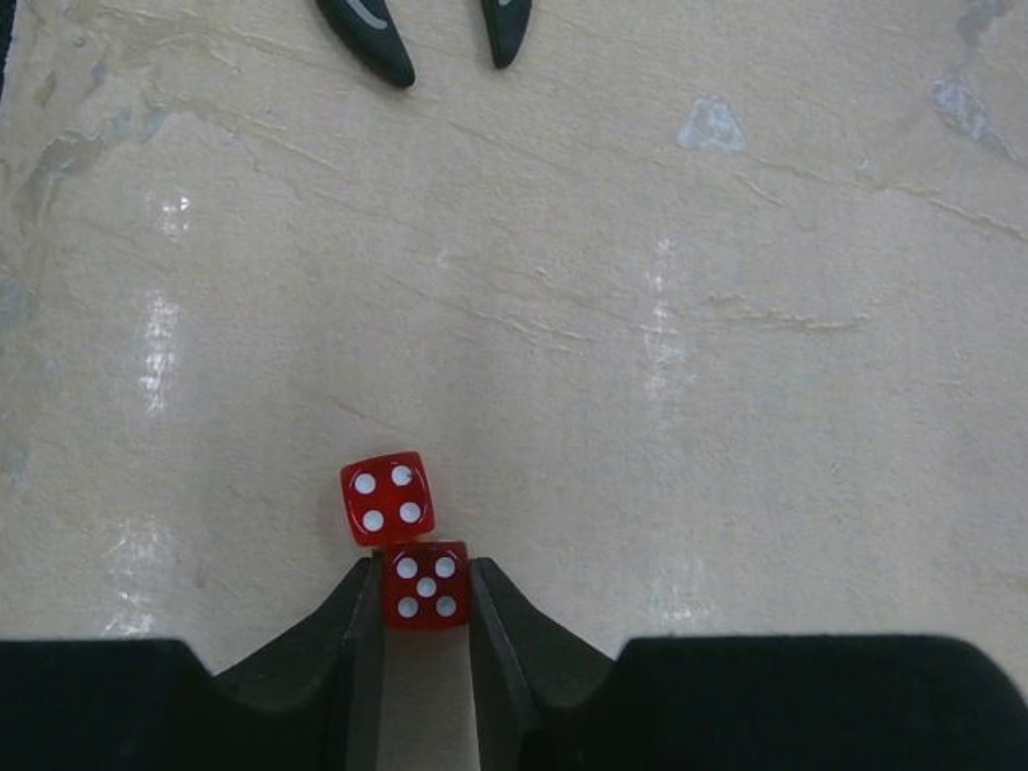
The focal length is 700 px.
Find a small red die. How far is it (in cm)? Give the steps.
Position in the image: (428, 562)
Edge pixels: (425, 542), (425, 630)
Size in pixels = 630 − 542 = 88 px
Actual size ≈ 1.7 cm
Depth = focal length × actual size / size in pixels = 700 × 1.7 / 88 = 13.5 cm
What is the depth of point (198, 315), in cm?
16.4
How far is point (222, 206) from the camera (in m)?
0.169
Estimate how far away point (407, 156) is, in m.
0.174
